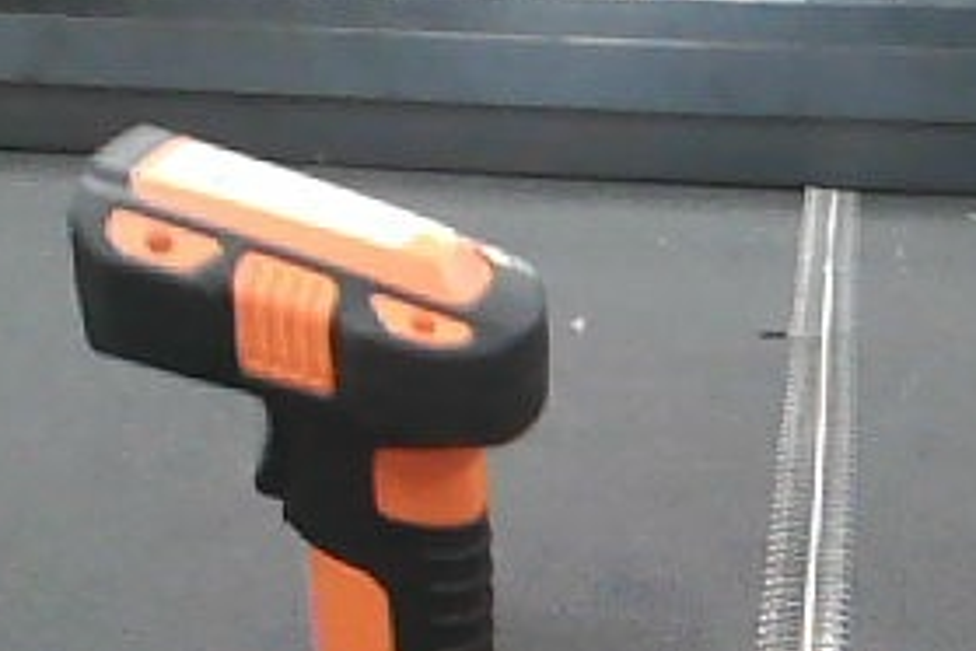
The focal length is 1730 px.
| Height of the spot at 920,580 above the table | 0.0 cm |
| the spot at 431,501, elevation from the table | 10.9 cm |
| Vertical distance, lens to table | 30.3 cm |
